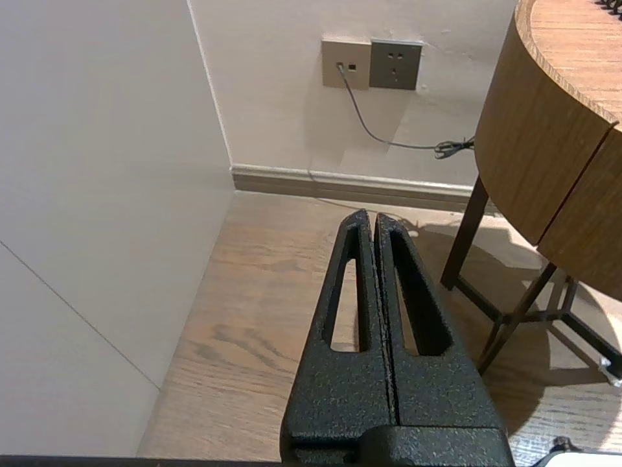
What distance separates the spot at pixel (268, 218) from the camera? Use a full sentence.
The distance from the camera to the spot at pixel (268, 218) is 1123 mm.

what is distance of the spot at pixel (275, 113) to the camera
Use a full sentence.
The spot at pixel (275, 113) sits 973 mm from the camera.

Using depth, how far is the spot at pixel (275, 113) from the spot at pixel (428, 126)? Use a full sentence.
distance from the spot at pixel (275, 113) to the spot at pixel (428, 126) is roughly 346 mm

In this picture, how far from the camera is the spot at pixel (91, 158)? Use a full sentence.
Judging by eye, the spot at pixel (91, 158) is 511 mm from the camera.

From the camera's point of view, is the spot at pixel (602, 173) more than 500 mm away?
No

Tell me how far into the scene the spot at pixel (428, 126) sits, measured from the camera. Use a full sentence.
Looking through the camera, the spot at pixel (428, 126) is about 910 mm away.

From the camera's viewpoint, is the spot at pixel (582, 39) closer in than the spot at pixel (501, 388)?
Yes

